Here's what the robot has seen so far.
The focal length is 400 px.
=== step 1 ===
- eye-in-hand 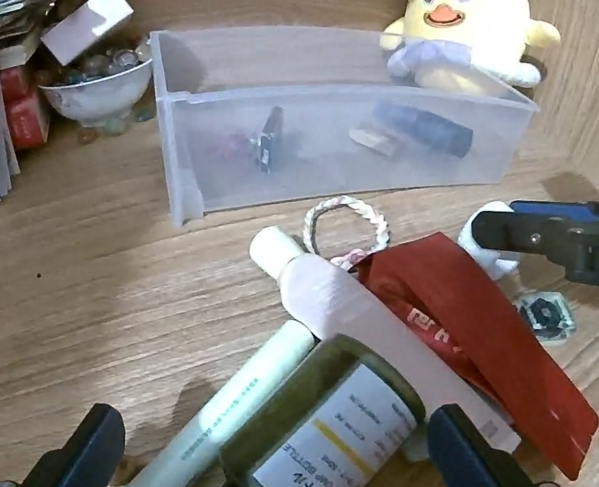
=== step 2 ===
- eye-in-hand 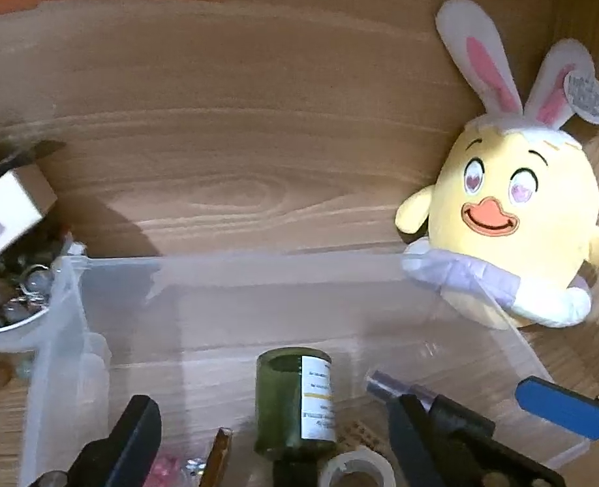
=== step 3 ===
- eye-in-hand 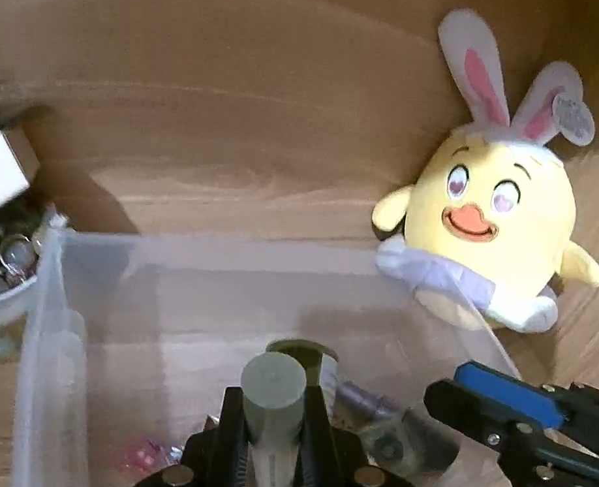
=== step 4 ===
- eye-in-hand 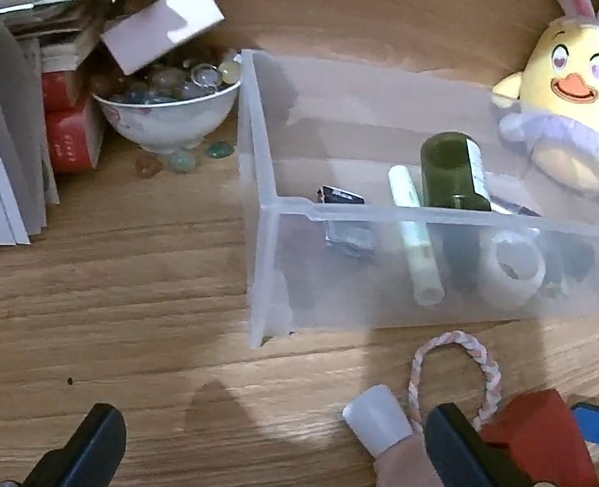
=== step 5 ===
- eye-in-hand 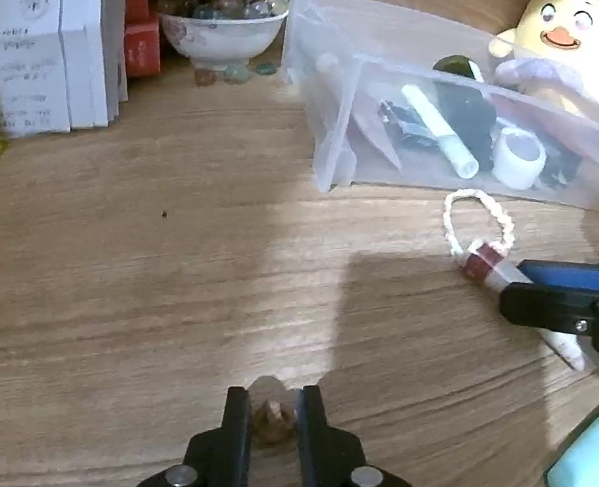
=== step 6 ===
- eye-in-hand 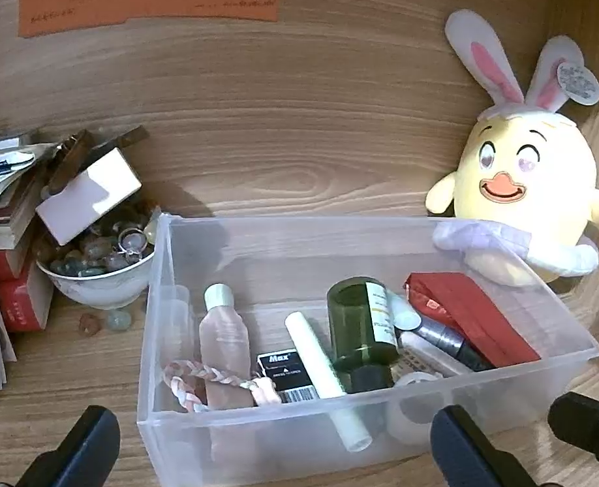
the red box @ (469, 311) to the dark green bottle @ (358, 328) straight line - 10.1 centimeters.
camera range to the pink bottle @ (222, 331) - 25.6 centimeters.
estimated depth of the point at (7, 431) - 17.9 centimeters.
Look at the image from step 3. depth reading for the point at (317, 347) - 19.8 centimeters.
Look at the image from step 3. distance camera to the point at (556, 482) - 8.8 centimeters.
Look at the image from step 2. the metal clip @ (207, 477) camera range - 15.6 centimeters.
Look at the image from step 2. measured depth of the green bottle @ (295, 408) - 18.1 centimeters.
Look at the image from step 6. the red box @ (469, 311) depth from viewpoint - 27.7 centimeters.
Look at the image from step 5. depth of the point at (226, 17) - 25.6 centimeters.
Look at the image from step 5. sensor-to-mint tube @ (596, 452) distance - 11.5 centimeters.
